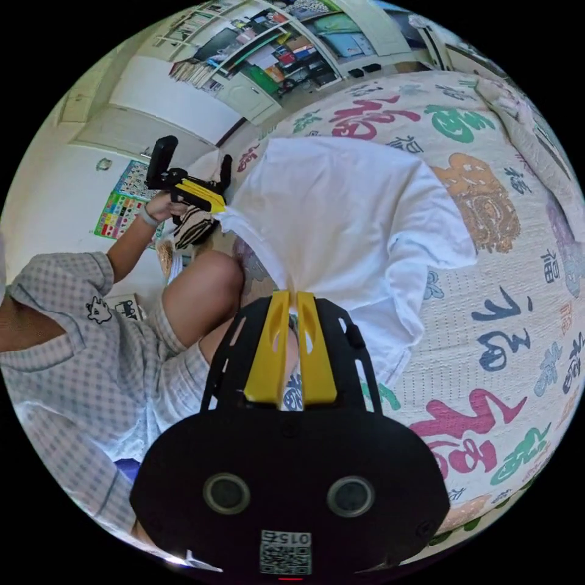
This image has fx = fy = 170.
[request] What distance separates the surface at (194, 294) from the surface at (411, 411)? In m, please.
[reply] 0.445
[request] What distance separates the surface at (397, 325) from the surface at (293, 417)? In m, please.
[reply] 0.199
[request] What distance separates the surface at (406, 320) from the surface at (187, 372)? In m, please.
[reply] 0.335
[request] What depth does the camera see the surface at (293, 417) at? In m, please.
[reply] 0.047
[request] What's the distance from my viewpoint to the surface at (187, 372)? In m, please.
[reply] 0.244
